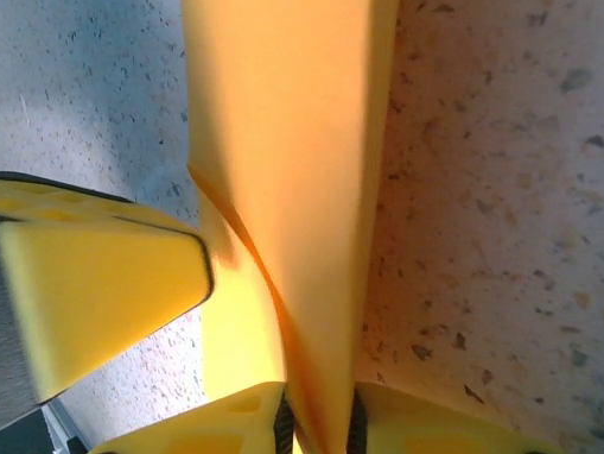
Input: How far from the camera would you say pixel (283, 162) is?
[a] 2.6 inches
[b] 3.8 inches
Output: b
Input: Is pixel (82, 441) farther from the camera than pixel (379, 347), or is it the other way around?
[a] pixel (379, 347)
[b] pixel (82, 441)
Output: b
Input: How far does pixel (485, 336) sit from pixel (82, 441)?
[a] 20.1 inches
[b] 28.8 inches
Output: a
Input: Compute the depth of pixel (485, 336) in camera coordinates.
[a] 3.1 inches
[b] 2.0 inches
[c] 1.2 inches
Output: a
Input: Which of pixel (427, 246) and pixel (116, 63) is the camera farther from?
[a] pixel (427, 246)
[b] pixel (116, 63)
Output: b
Input: Tell me the distance from the viewpoint to pixel (582, 172).
[a] 2.4 inches
[b] 0.2 inches
[c] 1.1 inches
[d] 0.5 inches
Output: a
Input: So how far is pixel (582, 172) from pixel (283, 162)?
[a] 1.1 inches
[b] 2.1 inches
[c] 4.1 inches
Output: b
Input: How far is pixel (116, 63) located from pixel (379, 347)?
[a] 5.3 inches
[b] 11.3 inches
Output: a
